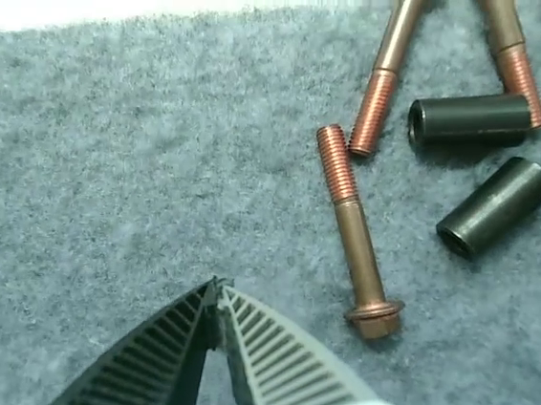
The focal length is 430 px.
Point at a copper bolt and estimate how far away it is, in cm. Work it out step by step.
Location: (374, 314)
Endpoints: (319, 151), (383, 336)
Apparent size = √((383 − 319)² + (336 − 151)²) = 196 px
Real size ≈ 6.8 cm
Depth = focal length × real size / apparent size = 430 × 6.8 / 196 = 14.9 cm
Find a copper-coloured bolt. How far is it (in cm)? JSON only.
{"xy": [403, 18], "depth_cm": 15.0}
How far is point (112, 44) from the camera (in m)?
0.170
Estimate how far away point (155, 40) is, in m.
0.169
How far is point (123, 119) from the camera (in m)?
0.168
